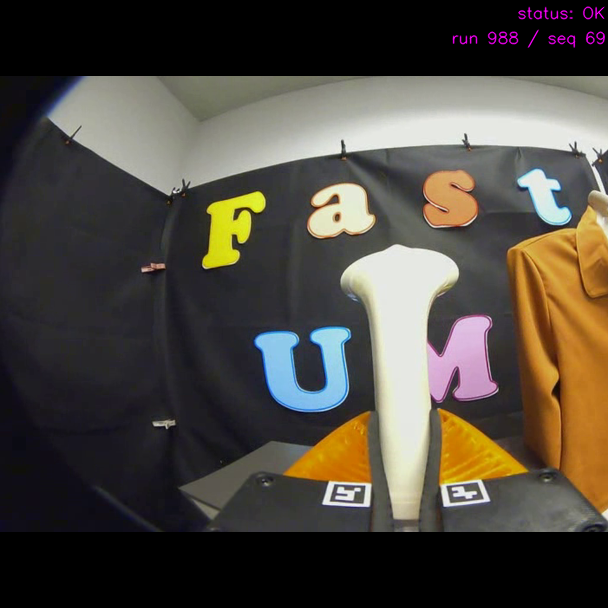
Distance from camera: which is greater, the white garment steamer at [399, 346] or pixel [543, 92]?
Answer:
pixel [543, 92]
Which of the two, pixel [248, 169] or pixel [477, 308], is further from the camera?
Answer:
pixel [248, 169]
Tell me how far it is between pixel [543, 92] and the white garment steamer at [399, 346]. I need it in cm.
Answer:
around 213.5 cm
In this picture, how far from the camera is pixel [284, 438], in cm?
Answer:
around 88.9 cm
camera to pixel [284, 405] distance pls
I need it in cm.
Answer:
around 90.6 cm
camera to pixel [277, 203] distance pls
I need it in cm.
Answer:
around 104.2 cm
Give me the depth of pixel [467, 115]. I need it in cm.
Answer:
around 92.1 cm
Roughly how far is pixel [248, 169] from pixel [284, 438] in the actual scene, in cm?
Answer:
around 128.9 cm
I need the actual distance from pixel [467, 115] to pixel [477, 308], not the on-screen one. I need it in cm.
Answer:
around 112.9 cm
